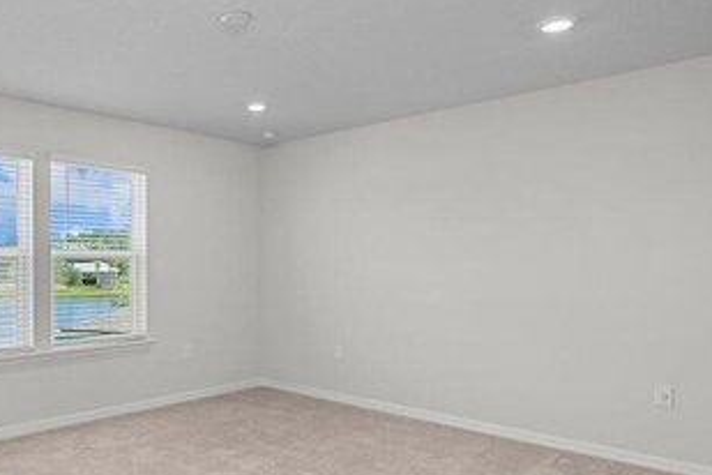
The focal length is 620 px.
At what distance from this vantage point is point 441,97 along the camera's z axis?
15.6 ft

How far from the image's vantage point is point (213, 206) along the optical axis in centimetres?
559

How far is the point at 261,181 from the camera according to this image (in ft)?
20.1

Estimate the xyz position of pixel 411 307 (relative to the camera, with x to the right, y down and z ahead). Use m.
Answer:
(0.38, 0.58, 5.21)

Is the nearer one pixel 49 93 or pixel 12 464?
pixel 12 464

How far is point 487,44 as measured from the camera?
367cm

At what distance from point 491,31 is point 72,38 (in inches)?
84.9

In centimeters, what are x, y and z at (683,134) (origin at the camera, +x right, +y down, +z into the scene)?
(182, -59, 424)

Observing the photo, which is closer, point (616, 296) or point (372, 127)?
point (616, 296)

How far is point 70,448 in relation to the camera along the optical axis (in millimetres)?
3708

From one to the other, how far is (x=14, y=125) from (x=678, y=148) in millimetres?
4246

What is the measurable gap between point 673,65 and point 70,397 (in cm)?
453

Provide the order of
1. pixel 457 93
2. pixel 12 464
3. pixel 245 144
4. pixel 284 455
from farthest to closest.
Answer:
1. pixel 245 144
2. pixel 457 93
3. pixel 284 455
4. pixel 12 464

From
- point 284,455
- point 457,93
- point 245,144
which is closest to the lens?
point 284,455

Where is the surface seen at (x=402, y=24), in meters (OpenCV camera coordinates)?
(0.18, -1.05, 3.25)

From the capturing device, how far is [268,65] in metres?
3.70

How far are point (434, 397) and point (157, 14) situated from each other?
355cm

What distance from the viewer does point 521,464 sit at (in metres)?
4.09

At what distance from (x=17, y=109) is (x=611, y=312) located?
422 centimetres

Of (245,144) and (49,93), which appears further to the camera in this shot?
(245,144)

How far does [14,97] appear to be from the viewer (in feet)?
13.0

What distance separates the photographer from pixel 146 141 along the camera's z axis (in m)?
4.96

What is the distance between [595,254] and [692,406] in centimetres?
103
